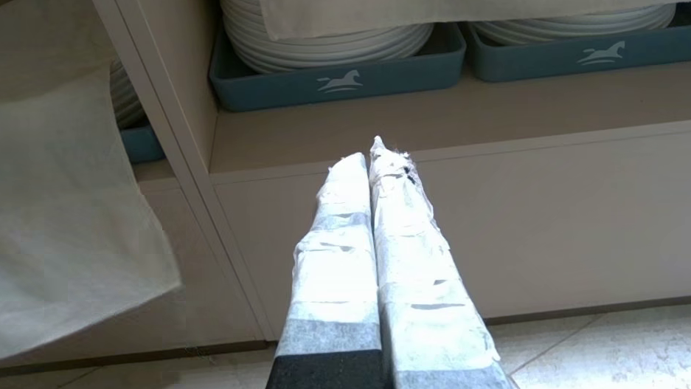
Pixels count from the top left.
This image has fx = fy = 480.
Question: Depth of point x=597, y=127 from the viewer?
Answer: approximately 0.433 m

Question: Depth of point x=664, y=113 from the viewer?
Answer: approximately 0.440 m

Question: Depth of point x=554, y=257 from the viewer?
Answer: approximately 0.579 m

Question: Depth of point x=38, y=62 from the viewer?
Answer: approximately 0.448 m

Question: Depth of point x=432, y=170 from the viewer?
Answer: approximately 0.446 m

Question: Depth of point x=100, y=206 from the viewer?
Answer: approximately 0.426 m

